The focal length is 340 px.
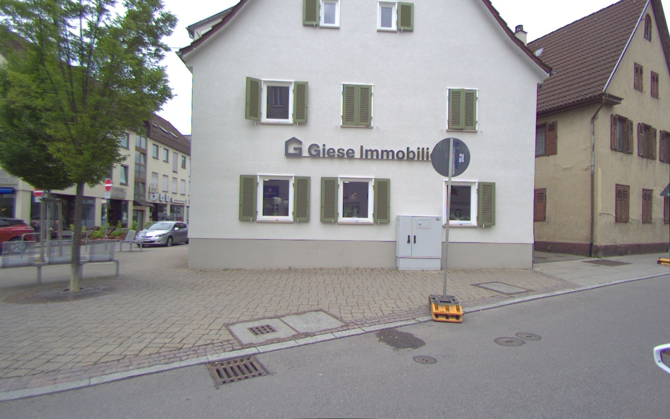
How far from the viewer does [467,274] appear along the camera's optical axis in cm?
827

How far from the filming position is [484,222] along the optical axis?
31.4 ft

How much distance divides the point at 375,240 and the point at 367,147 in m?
2.47

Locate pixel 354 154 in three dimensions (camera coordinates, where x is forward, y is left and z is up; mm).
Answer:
(9400, -449, 1498)

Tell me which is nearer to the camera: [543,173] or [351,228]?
[351,228]

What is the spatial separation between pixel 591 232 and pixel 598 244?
0.60m

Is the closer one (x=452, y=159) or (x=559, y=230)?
(x=452, y=159)

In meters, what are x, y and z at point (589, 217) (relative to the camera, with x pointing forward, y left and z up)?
(13.26, -9.72, -0.18)

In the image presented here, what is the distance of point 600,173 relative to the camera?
13380 mm

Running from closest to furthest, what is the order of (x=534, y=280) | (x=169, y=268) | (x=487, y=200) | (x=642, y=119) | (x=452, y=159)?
(x=452, y=159) < (x=534, y=280) < (x=169, y=268) < (x=487, y=200) < (x=642, y=119)

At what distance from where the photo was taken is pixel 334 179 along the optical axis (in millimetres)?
9313

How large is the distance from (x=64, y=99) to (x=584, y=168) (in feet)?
53.9

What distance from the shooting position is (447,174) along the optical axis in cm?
536

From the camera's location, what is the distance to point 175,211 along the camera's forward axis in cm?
4113

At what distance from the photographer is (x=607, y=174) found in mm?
13575

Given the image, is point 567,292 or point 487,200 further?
point 487,200

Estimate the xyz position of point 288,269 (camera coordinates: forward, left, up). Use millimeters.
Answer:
(8976, 1271, -1427)

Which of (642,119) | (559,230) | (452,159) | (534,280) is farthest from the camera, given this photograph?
(642,119)

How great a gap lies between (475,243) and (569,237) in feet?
22.6

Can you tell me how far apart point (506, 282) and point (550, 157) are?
963 cm

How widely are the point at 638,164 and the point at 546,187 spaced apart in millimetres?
4211

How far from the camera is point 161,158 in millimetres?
37419

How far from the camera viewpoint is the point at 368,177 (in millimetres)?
9504
